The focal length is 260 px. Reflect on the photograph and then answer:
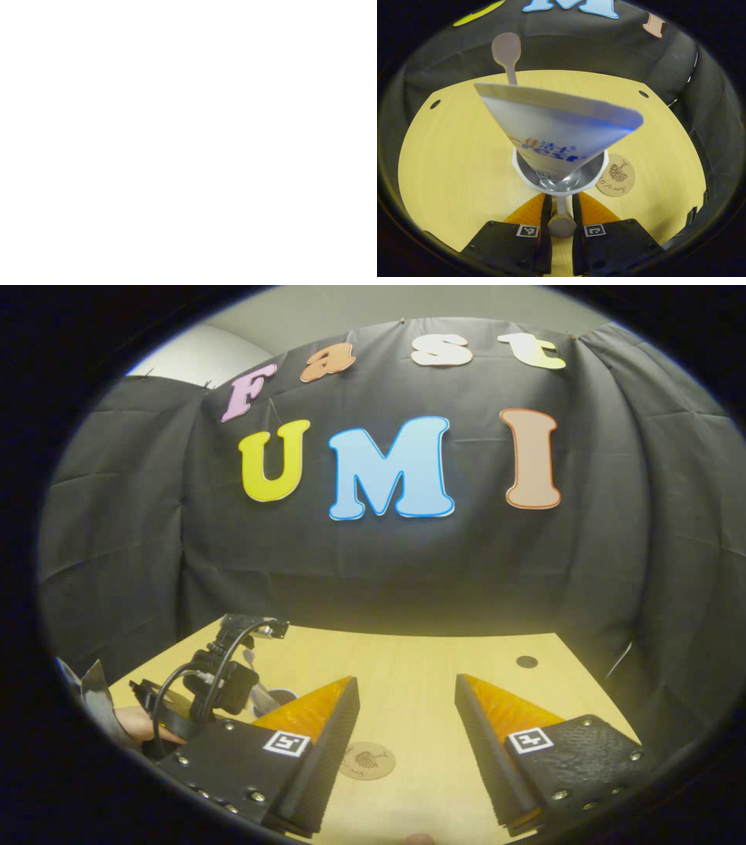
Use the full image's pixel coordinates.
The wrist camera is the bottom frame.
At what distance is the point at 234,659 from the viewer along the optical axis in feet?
1.686

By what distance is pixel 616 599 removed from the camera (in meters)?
0.462

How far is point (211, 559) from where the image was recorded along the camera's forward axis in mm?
909

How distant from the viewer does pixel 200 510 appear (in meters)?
0.900

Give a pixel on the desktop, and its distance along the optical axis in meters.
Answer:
[416, 736], 0.292 meters

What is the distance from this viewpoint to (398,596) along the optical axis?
688 millimetres

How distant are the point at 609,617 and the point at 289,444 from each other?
47.46 inches

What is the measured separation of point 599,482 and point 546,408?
0.277 meters

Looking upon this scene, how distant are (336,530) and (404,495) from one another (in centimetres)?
23.0

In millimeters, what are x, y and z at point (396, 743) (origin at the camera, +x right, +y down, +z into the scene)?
(21, 296, 280)

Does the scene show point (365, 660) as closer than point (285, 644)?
Yes

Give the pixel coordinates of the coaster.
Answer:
(367, 761)

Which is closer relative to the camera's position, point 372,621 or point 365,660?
point 365,660

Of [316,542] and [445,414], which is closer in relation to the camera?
[445,414]

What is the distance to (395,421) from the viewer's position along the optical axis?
1.973 feet

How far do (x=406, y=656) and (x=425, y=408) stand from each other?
2.435 ft

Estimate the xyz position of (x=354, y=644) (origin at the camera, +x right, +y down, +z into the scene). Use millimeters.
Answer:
(-52, 230, 623)

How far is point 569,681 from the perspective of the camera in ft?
1.121

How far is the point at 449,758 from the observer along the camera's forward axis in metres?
0.235
